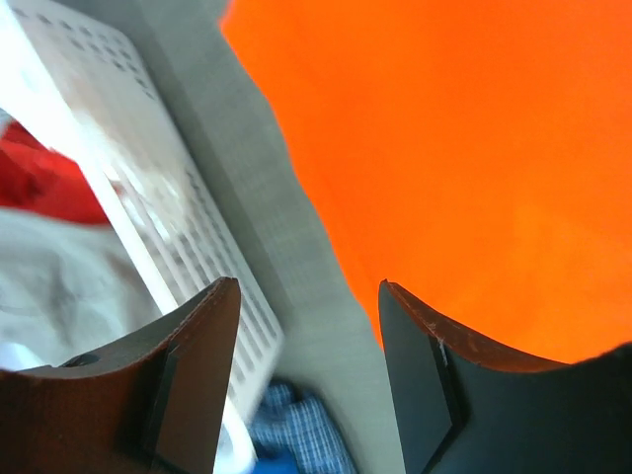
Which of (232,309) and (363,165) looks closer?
(232,309)

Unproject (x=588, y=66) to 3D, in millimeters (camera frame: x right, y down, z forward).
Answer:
(121, -77, 171)

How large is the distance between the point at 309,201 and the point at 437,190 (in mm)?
88

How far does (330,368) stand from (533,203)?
19.8cm

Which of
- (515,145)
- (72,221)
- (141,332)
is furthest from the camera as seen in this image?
(72,221)

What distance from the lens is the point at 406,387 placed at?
0.344 feet

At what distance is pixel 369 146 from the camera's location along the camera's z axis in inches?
9.22

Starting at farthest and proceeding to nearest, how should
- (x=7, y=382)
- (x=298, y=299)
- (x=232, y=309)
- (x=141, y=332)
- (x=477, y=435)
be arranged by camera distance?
(x=298, y=299) → (x=232, y=309) → (x=141, y=332) → (x=477, y=435) → (x=7, y=382)

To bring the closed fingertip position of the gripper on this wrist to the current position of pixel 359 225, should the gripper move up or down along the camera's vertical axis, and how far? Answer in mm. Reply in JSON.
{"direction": "up", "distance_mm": 27}

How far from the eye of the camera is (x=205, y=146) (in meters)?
0.297

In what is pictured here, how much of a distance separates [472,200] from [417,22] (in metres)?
0.099

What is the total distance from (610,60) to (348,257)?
0.173 metres

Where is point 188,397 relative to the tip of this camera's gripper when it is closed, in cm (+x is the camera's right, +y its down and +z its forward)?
(-2.6, 1.8, -6.2)

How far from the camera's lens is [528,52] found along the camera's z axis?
7.07 inches

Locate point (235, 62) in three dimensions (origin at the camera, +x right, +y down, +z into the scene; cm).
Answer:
(-5.5, -11.8, 25.9)

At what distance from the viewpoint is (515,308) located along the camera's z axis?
0.223 m

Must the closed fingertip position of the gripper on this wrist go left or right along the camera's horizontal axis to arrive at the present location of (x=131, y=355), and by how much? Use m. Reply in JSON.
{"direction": "left", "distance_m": 0.033}

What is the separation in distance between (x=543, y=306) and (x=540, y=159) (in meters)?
0.082

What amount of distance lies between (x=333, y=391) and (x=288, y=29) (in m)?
0.272

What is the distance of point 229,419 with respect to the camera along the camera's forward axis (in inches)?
8.69

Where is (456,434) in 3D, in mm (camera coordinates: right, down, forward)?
(25, 35, 69)

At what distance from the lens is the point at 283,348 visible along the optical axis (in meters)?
0.334

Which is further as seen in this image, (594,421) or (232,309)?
(232,309)

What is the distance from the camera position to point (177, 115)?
299mm

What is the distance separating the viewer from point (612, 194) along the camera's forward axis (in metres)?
0.181

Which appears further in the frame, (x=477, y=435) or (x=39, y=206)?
(x=39, y=206)

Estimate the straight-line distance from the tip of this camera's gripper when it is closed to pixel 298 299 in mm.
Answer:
160
